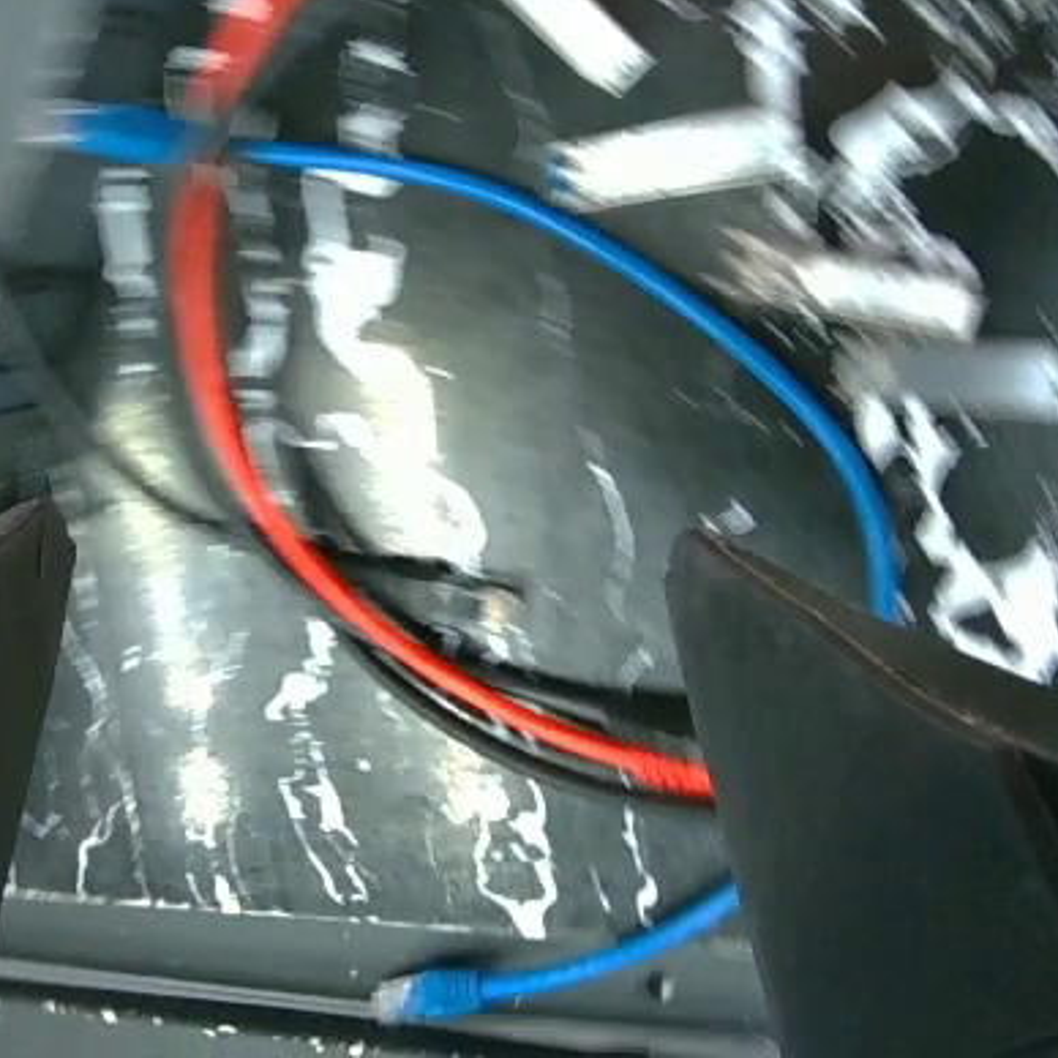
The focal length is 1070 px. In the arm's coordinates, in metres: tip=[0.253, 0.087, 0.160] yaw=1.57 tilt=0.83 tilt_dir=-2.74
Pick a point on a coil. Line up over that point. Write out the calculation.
Coil: at (366, 568)
Where the gripper would land: (589, 424)
Offset right in the image ≈ -0.065 m
Offset up in the image ≈ -0.045 m
Image right, in the arm's axes = (cos(yaw), sin(yaw)) = (cos(1.57), sin(1.57)) = (0.001, 1.000)
Image up, in the arm's axes = (-sin(yaw), cos(yaw)) = (-1.000, 0.001)
Move = offset right * image right + offset up * image up = -0.065 * (0.001, 1.000) + (-0.045) * (-1.000, 0.001) = (0.045, -0.065) m
Goal = tip + move = (0.253, 0.087) + (0.045, -0.065) = (0.298, 0.022) m
Length of the move = sqrt(0.045^2 + (-0.065)^2) = 0.079 m
Already lined up (within 0.02 m)? 0.079 >= 0.02, so no
